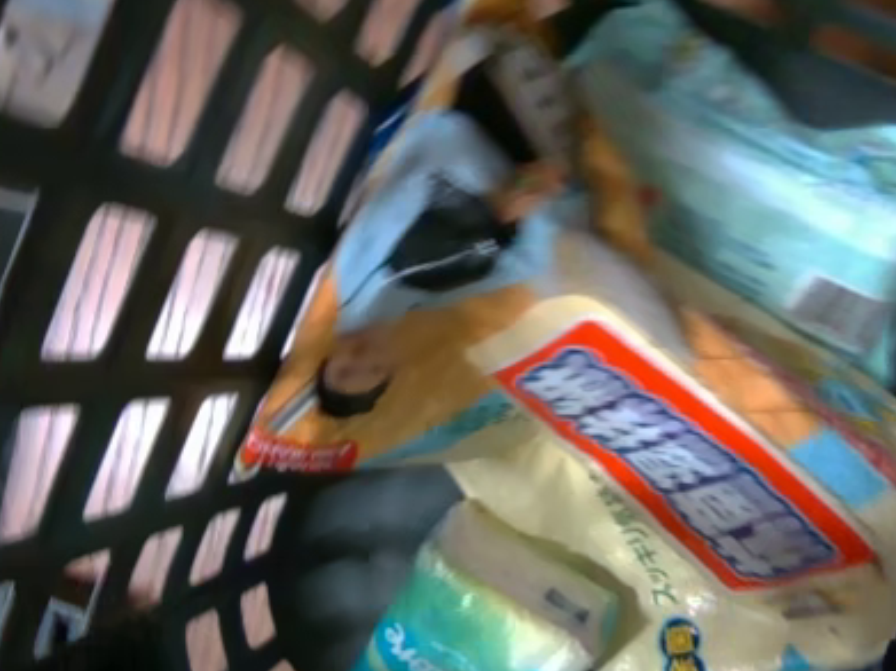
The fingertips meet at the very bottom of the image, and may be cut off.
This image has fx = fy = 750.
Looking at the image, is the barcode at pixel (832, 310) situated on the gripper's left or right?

right

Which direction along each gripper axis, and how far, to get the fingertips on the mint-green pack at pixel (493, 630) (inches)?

left by 0.3in, down by 2.7in and forward by 3.0in

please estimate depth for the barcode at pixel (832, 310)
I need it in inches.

~7.5in

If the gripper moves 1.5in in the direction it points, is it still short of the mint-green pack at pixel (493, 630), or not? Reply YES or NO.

YES

